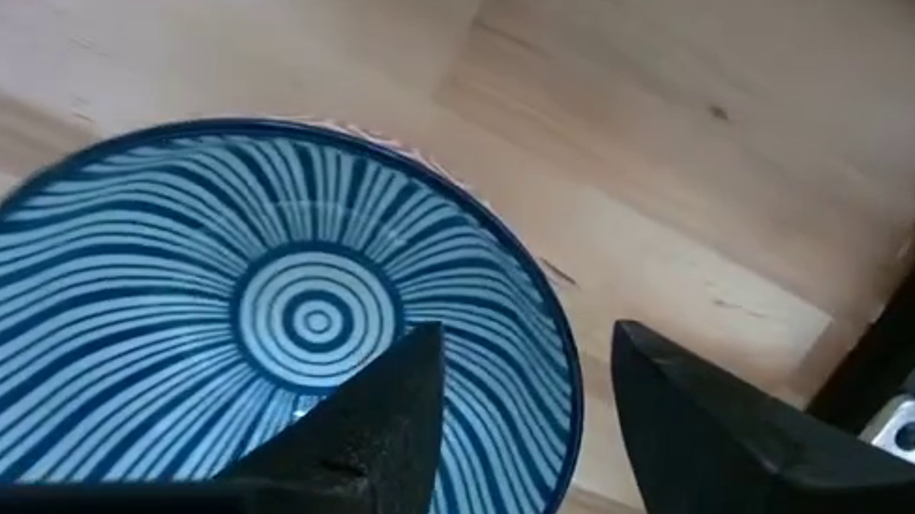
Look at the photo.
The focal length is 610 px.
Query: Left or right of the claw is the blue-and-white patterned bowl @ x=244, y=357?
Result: left
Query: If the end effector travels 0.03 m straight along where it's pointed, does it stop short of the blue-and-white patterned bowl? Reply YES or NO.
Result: YES
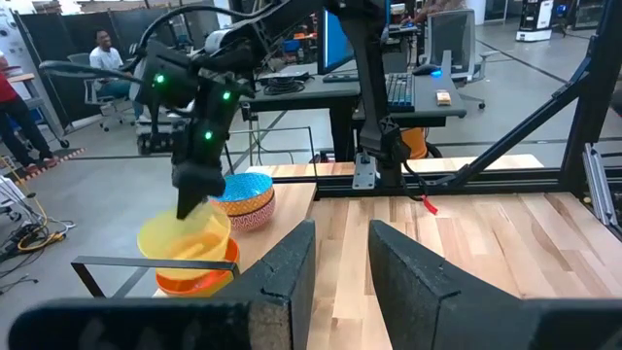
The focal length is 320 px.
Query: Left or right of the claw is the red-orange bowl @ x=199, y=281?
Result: left
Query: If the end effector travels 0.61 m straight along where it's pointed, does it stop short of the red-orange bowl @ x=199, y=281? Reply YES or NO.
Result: NO
